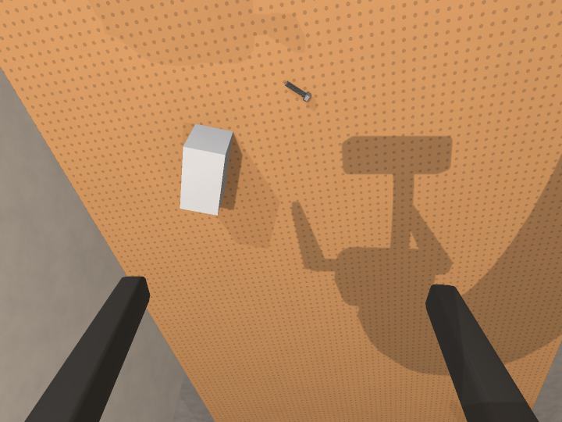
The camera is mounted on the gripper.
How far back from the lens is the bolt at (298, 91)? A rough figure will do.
~13 inches
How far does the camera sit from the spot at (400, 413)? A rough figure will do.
~26 inches
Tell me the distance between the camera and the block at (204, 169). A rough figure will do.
~13 inches
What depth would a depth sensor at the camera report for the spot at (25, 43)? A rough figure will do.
~12 inches
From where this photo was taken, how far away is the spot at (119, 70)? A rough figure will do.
~13 inches
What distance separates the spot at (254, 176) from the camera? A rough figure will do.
~15 inches
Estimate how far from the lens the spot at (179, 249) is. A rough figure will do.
~18 inches
